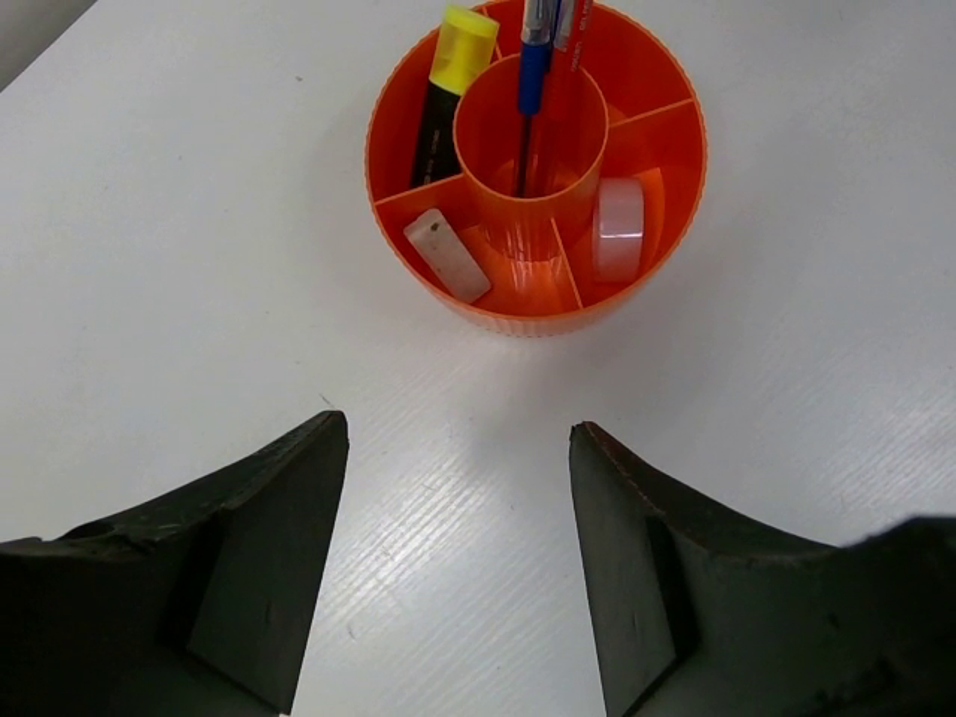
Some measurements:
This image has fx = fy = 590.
**I'm about to grab the white eraser block at (433, 238). How wide is it (m)? Tell me briefly.**
Approximately 0.019 metres.

**The blue pen at (529, 82) vs the white eraser block at (433, 238), which is nearer the lens? Tell me briefly.**
The blue pen is the nearer one.

**Depth estimate for the orange organizer at (635, 120), please. Give it in m. Tell me briefly.**
It's 0.253 metres away.

